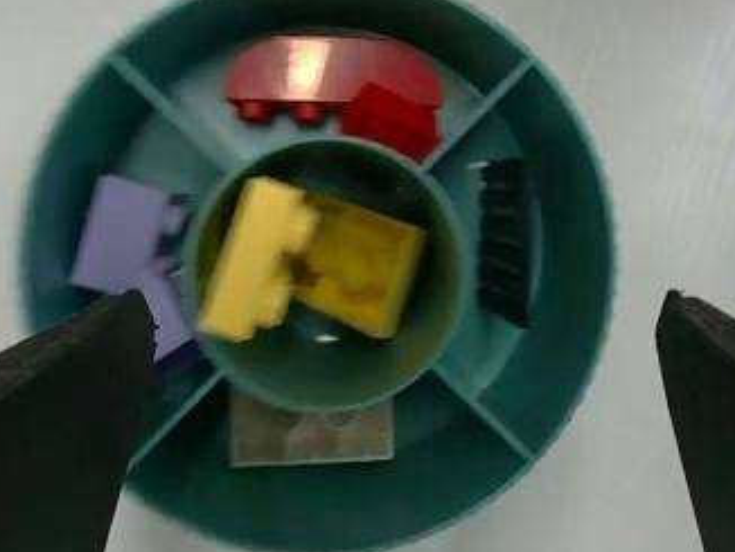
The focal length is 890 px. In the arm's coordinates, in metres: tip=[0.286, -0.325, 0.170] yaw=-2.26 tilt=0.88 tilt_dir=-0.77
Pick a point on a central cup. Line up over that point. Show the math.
Central cup: at (305, 363)
Going straight down, the gripper lands at: (391, 289)
Error right in the picture: about -0.020 m
Error up in the picture: about -0.019 m
Picture right, in the arm's axes = (cos(yaw), sin(yaw)) = (cos(-2.26), sin(-2.26)) = (-0.636, -0.772)
Picture up, in the arm's axes = (-sin(yaw), cos(yaw)) = (0.772, -0.636)
Move = error right * picture right + error up * picture up = -0.020 * (-0.636, -0.772) + (-0.019) * (0.772, -0.636) = (-0.002, 0.028) m
New position = tip + move = (0.286, -0.325) + (-0.002, 0.028) = (0.284, -0.297) m
Distance to move = sqrt((-0.002)^2 + 0.028^2) = 0.028 m
Already lined up (within 0.02 m)? 0.028 >= 0.02, so no
